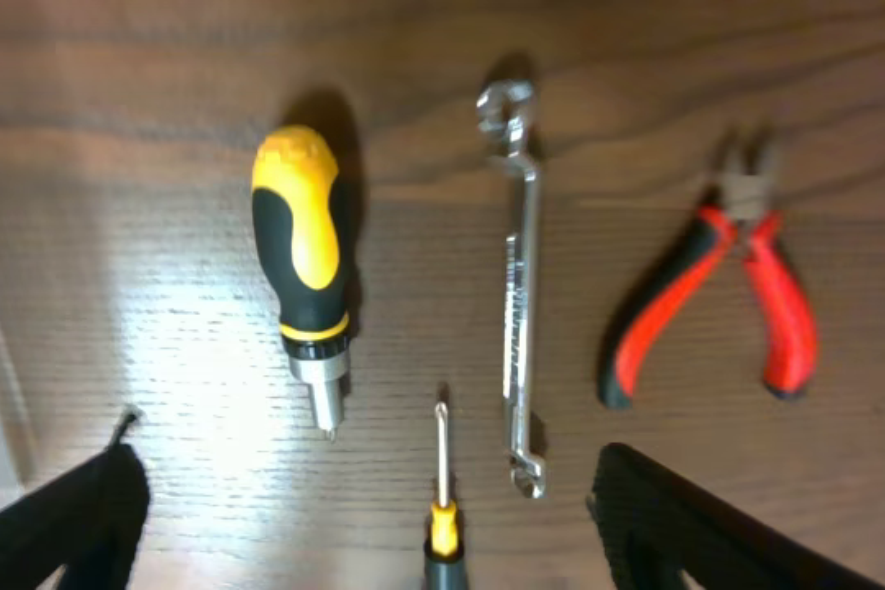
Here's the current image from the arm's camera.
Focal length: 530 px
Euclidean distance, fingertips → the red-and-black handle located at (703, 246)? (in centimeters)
16
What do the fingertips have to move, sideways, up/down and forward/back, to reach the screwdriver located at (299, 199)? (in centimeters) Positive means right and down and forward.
(-2, -3, 8)
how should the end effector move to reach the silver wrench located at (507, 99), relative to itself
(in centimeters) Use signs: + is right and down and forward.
(5, -6, 11)
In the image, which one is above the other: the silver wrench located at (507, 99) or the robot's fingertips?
the silver wrench located at (507, 99)
